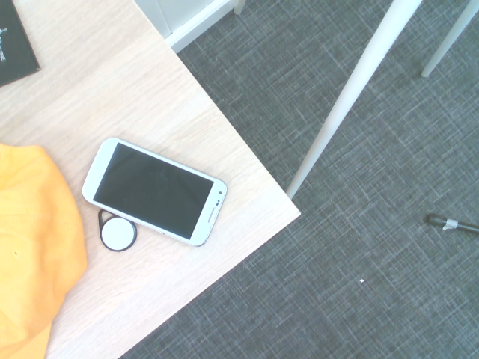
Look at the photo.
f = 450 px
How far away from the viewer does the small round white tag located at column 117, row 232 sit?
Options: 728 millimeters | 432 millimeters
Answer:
432 millimeters
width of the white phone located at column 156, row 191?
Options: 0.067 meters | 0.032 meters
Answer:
0.067 meters
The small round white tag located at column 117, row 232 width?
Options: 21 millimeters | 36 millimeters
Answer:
36 millimeters
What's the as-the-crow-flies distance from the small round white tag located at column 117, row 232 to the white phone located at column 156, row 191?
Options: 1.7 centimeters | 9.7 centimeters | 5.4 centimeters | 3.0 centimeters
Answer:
5.4 centimeters
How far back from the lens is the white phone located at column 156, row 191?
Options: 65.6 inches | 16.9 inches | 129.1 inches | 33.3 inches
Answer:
16.9 inches
